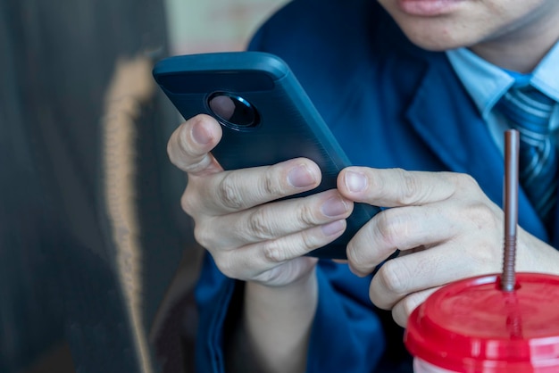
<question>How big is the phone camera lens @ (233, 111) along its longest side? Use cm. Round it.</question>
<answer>3 centimetres</answer>
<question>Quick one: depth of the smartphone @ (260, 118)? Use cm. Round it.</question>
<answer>59 centimetres</answer>
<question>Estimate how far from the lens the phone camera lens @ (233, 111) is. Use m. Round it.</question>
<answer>0.60 metres</answer>
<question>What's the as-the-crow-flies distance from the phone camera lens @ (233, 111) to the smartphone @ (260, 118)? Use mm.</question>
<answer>21 millimetres</answer>
